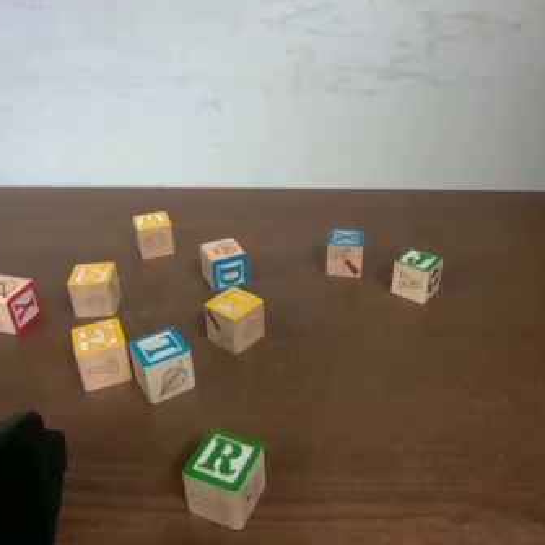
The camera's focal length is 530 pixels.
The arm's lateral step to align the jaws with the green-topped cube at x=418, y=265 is 0.09 m right.
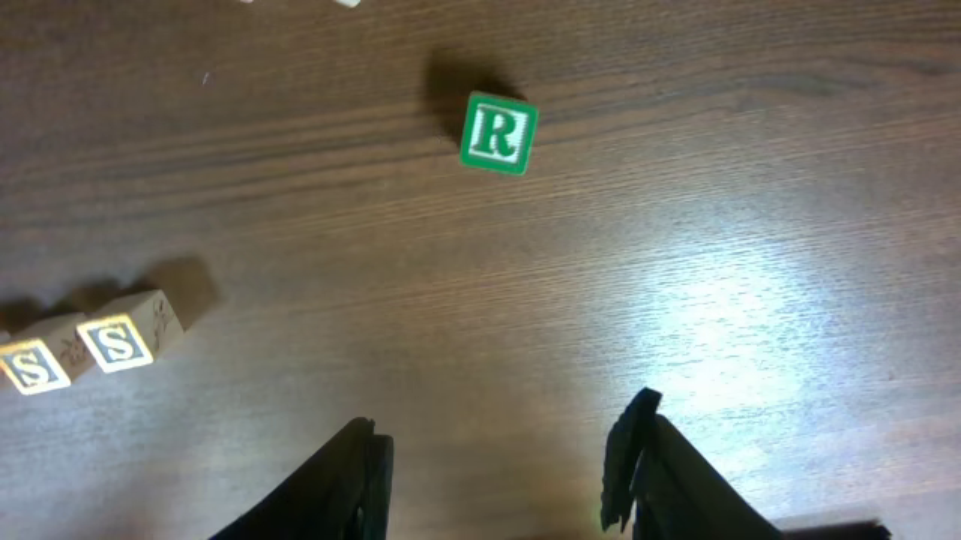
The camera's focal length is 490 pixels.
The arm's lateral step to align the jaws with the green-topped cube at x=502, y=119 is 0.01 m right.
